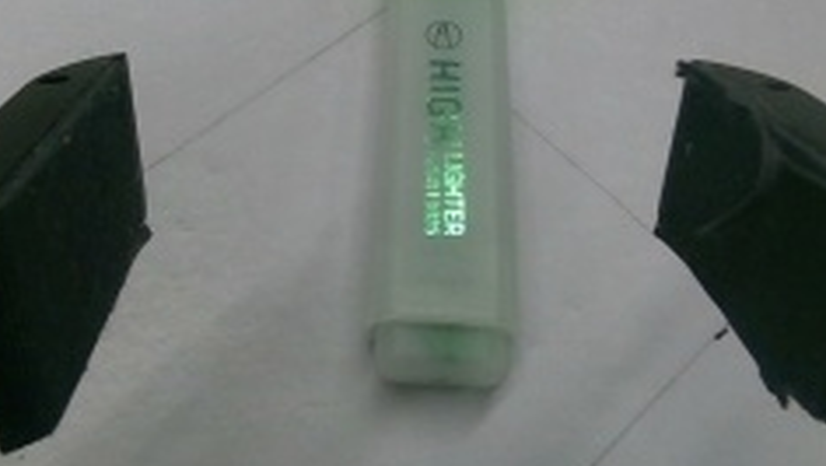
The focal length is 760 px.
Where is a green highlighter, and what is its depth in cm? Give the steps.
Pixel: (446, 127)
Edge pixels: (379, 115), (509, 115)
Size in pixels = 509 − 379 = 130 px
Actual size ≈ 2.4 cm
Depth = focal length × actual size ÷ size in pixels = 760 × 2.4 ÷ 130 = 14.0 cm
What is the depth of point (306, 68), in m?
0.16
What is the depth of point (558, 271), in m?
0.14
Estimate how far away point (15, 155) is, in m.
0.08
